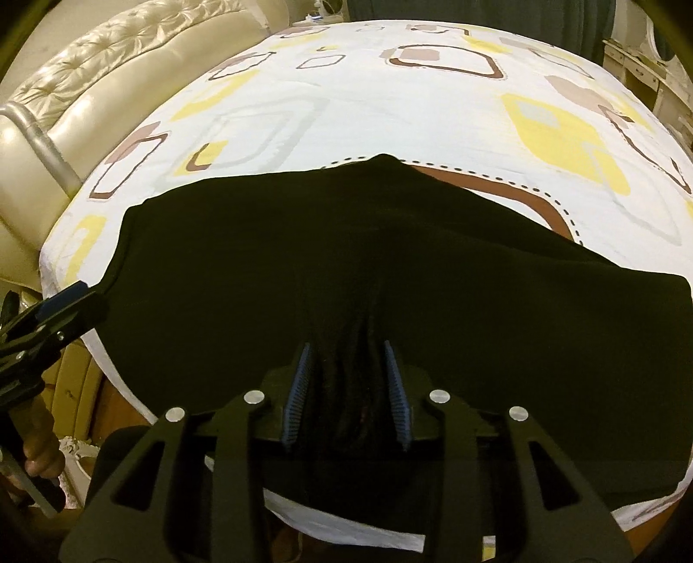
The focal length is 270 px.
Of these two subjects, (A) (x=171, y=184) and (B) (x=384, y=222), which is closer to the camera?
(B) (x=384, y=222)

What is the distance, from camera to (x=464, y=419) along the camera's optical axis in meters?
0.06

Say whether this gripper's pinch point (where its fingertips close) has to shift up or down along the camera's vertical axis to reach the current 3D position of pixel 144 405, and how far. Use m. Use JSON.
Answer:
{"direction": "down", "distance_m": 0.049}

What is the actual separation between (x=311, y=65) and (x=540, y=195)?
0.58 meters

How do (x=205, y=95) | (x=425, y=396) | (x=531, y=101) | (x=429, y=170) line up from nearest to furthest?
(x=425, y=396), (x=429, y=170), (x=531, y=101), (x=205, y=95)

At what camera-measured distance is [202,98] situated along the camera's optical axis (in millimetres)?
539

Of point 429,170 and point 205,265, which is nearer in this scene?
point 205,265

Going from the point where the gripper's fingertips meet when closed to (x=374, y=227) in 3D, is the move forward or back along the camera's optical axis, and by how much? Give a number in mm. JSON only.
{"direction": "forward", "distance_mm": 34}

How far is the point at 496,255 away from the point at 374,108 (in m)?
0.27

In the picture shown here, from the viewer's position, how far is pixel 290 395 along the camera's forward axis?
78 mm

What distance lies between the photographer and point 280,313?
0.15 metres

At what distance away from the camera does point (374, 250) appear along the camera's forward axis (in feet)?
0.51

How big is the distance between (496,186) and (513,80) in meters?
0.38

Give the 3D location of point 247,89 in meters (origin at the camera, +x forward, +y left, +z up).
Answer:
(0.465, 0.225, 0.435)

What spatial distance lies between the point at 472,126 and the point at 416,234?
212 mm

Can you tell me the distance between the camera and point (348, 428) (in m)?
0.10

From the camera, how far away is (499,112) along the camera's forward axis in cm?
26.6

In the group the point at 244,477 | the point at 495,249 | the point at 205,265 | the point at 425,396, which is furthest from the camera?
the point at 205,265

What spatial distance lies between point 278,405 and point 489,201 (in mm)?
183

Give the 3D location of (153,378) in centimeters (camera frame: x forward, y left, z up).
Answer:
(13.8, 13.1, -6.7)

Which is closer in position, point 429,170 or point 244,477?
point 244,477

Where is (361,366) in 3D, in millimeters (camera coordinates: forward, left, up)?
(121, -7, -41)

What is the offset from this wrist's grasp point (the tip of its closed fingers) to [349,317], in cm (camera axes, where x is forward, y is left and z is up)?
(0.7, -0.1, 1.7)

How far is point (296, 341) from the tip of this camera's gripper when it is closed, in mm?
29

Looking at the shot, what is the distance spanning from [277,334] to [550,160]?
321 mm

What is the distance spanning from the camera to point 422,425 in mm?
64

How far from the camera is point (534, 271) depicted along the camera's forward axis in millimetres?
133
